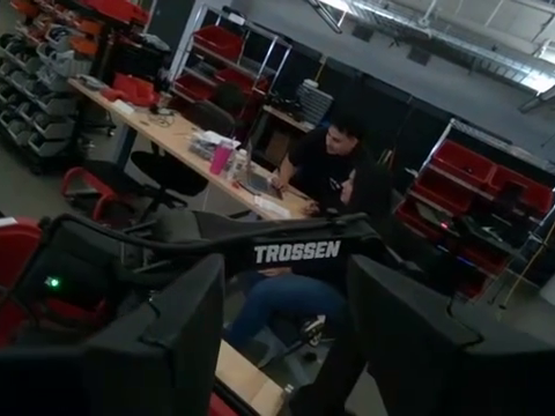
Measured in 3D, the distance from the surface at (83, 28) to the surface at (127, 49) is 30 cm.
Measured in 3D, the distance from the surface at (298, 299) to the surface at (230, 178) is 82 cm.
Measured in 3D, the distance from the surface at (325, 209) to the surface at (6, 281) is 163 cm.
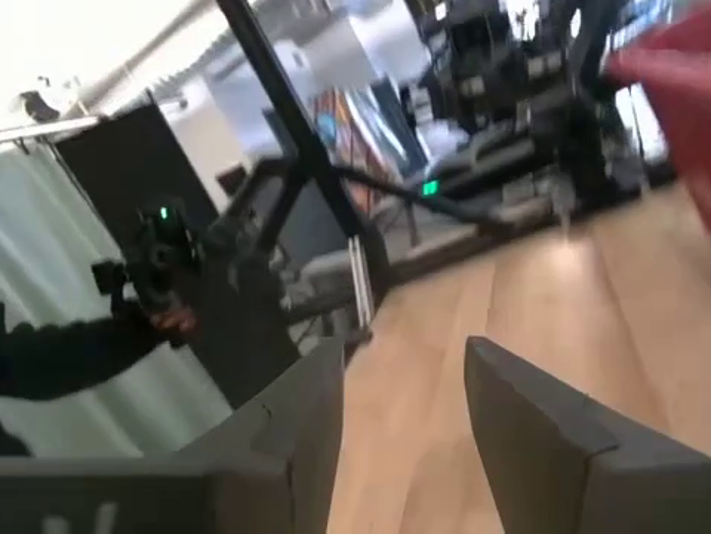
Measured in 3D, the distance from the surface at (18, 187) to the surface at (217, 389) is 131 cm.
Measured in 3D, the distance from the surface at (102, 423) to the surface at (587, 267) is 204 cm.
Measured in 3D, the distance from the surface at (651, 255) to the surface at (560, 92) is 26 cm.
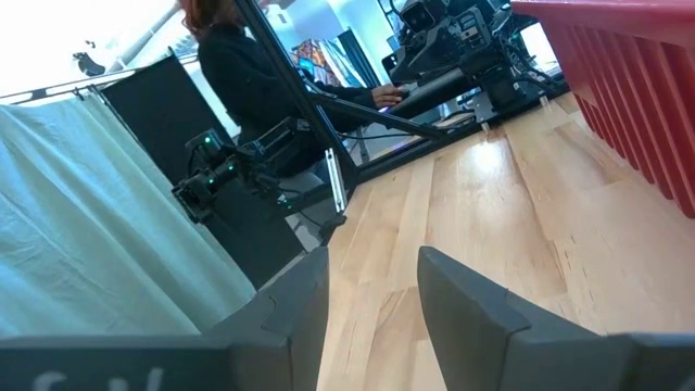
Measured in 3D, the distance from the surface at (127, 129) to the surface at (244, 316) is 265 cm.
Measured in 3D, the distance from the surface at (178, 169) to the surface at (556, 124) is 234 cm.
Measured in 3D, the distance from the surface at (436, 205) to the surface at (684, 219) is 29 cm.
